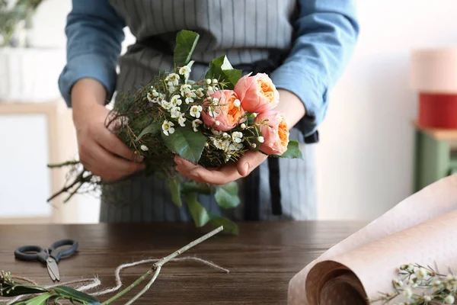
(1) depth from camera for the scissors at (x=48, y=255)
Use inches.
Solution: The depth is 56.3 in.
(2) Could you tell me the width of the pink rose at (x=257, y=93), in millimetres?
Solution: Somewhere near 67 mm.
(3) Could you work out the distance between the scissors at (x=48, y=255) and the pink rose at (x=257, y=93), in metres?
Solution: Just about 0.449 m.
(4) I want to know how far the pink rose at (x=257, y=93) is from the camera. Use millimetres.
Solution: Maybe 1273 mm.
